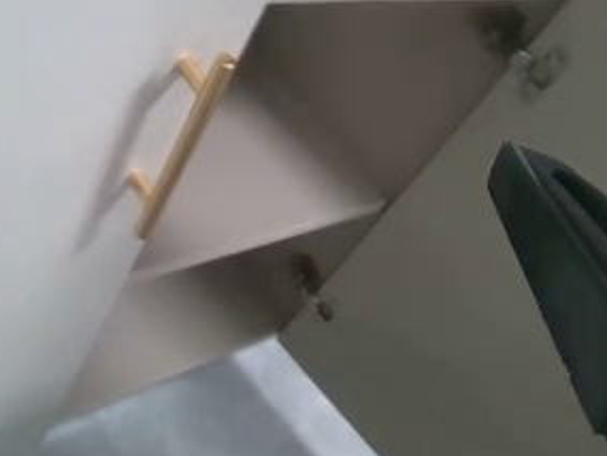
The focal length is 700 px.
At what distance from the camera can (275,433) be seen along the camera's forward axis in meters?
1.085

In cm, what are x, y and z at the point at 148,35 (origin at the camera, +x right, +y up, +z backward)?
(-7.6, 9.4, -32.9)

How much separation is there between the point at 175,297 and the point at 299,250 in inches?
7.10

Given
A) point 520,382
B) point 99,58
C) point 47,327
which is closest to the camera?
point 99,58

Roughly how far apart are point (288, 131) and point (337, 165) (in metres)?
0.071

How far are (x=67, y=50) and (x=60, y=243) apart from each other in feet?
0.572

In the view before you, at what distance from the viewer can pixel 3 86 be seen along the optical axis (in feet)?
0.969

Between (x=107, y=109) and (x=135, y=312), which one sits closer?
(x=107, y=109)

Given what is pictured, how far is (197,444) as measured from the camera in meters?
1.006

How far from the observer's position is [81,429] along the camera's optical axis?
0.925 m

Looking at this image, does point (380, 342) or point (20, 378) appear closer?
point (20, 378)

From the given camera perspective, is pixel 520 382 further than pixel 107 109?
Yes

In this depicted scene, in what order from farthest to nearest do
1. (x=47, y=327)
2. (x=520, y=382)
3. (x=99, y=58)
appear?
1. (x=520, y=382)
2. (x=47, y=327)
3. (x=99, y=58)

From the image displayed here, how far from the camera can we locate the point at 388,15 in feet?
2.472

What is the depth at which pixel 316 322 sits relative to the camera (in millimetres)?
971

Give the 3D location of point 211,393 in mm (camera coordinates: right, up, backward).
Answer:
(-143, -255, -1074)

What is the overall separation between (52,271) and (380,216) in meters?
0.473

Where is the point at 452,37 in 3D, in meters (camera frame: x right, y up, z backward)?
(0.144, 0.189, -0.715)

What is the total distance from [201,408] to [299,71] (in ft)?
1.714

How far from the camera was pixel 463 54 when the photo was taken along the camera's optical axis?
0.715m

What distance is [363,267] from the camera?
2.930ft

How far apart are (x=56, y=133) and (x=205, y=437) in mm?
763

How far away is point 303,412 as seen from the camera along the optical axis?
1137mm
